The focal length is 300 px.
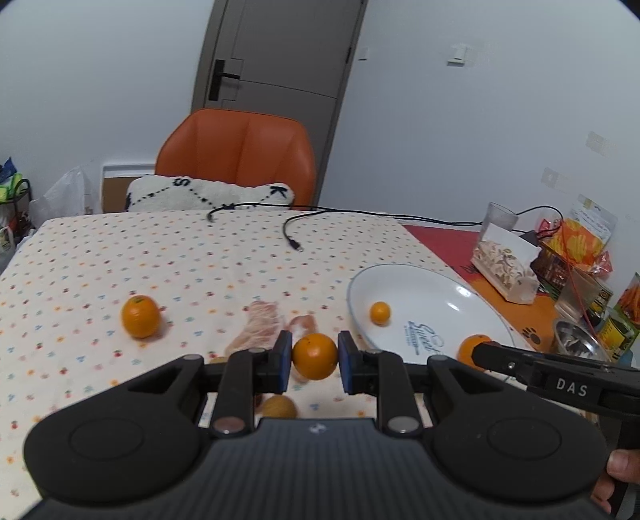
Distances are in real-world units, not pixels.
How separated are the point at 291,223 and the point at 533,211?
757 millimetres

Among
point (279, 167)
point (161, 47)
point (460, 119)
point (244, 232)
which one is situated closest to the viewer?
point (244, 232)

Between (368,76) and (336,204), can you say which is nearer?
(368,76)

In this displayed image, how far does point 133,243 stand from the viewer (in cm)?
35.8

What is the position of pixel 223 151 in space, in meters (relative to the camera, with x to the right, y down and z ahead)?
(-0.284, -0.353, 0.824)

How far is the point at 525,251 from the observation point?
0.461 m

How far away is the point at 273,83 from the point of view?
143.1 cm

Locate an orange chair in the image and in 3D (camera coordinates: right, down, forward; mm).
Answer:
[236,156], at (-247, -339, 846)

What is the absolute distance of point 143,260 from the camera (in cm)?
33.3

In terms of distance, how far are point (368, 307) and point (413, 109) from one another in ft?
3.898

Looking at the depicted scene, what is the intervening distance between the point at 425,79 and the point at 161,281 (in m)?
1.311

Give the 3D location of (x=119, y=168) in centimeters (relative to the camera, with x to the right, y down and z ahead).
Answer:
(-108.3, -54.2, 130.6)

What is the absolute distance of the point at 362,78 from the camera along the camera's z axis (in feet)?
4.774

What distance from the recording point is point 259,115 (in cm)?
85.0

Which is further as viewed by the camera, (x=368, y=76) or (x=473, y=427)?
(x=368, y=76)

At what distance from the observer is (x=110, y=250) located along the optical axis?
1.086 feet

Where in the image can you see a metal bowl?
(576, 340)

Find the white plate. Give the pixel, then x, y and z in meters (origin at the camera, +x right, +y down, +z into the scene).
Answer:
(448, 304), at (0.175, 0.049, 0.367)

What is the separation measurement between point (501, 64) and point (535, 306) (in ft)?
2.873

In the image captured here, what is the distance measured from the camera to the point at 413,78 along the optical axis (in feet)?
3.692
